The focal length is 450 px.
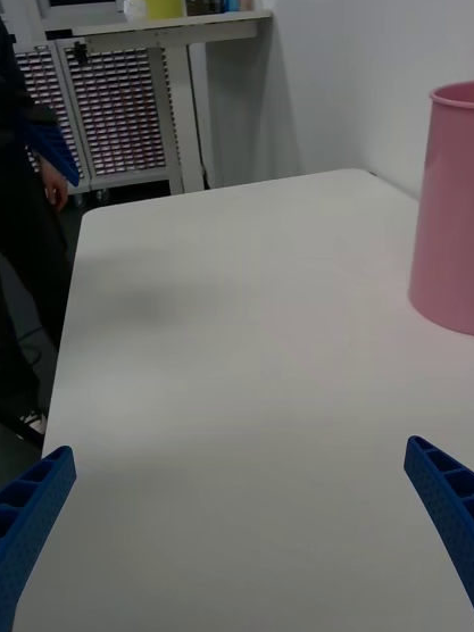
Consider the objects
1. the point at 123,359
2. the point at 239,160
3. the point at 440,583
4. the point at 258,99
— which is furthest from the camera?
the point at 239,160

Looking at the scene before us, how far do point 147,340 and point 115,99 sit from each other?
10.547ft

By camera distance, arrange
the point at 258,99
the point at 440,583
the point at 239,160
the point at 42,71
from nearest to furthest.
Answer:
the point at 440,583 → the point at 258,99 → the point at 239,160 → the point at 42,71

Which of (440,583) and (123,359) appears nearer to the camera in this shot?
(440,583)

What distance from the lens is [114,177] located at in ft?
11.200

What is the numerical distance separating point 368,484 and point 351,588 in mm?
78

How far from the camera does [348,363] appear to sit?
44.5cm

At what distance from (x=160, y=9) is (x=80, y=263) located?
1302 millimetres

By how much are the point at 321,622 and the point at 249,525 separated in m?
0.075

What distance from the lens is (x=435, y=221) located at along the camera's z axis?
0.439 meters

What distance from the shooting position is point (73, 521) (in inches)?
12.62

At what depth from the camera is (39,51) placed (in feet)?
9.675

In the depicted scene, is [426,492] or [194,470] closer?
[426,492]

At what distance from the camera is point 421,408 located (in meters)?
0.387

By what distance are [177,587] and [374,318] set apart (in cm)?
34.5

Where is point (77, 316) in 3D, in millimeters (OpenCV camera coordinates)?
(-200, 1, 562)

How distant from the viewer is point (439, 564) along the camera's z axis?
0.274 metres

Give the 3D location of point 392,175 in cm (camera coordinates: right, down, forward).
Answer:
(31.0, -28.0, 89.4)

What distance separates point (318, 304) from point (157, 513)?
31.4cm

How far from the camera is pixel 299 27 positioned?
3.975 feet

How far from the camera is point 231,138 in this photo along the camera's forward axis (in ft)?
7.672

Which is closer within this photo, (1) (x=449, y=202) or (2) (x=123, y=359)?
(1) (x=449, y=202)

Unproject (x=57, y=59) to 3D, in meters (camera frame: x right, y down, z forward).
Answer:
(-1.194, -1.706, 2.986)
